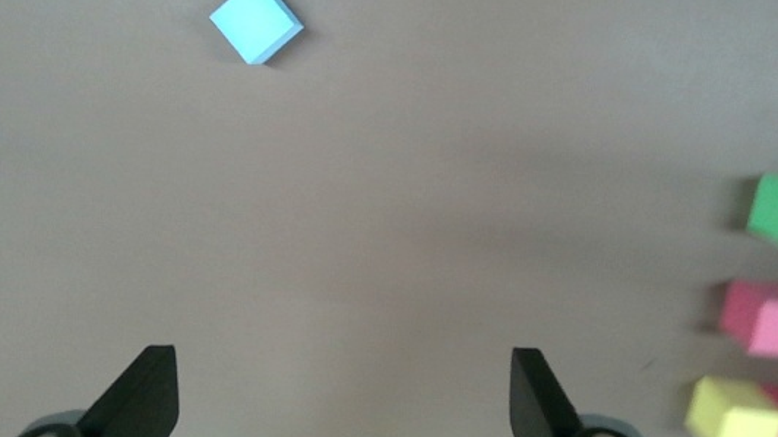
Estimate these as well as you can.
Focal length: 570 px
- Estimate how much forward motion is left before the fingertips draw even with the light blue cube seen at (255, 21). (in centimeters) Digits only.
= 40.0
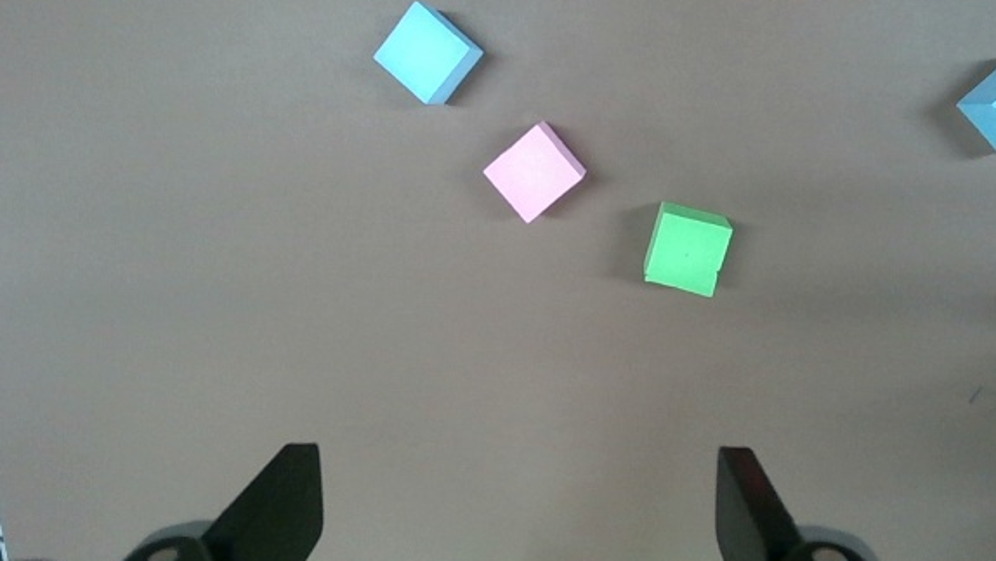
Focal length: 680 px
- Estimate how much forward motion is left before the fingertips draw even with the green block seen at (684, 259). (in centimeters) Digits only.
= 40.8
